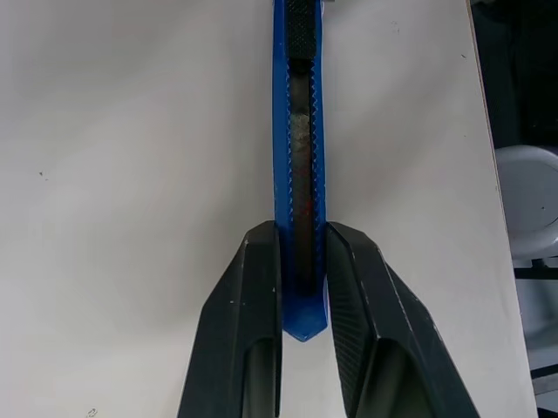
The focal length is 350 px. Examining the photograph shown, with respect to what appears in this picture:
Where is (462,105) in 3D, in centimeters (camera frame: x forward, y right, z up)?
(11.8, 6.4, 3.6)

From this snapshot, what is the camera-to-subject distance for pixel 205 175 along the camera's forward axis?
0.102 m

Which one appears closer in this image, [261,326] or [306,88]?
[261,326]

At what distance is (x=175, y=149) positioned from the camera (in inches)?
4.03

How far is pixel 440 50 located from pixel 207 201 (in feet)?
0.314

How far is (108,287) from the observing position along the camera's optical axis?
0.098 meters

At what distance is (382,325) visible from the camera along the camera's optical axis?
0.061 m

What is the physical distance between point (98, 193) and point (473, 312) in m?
0.124

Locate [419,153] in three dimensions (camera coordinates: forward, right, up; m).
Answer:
(0.114, 0.047, 0.019)

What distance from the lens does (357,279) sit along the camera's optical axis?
2.69 inches

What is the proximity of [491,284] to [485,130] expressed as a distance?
5.3 cm

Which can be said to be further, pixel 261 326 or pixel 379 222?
pixel 379 222

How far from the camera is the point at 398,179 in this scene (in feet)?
0.368

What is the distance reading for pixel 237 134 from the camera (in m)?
0.104

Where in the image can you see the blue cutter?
(298,157)

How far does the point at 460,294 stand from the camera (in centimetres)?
11.3

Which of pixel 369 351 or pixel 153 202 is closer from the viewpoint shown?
pixel 369 351

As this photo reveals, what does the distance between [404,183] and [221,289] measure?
0.237 feet
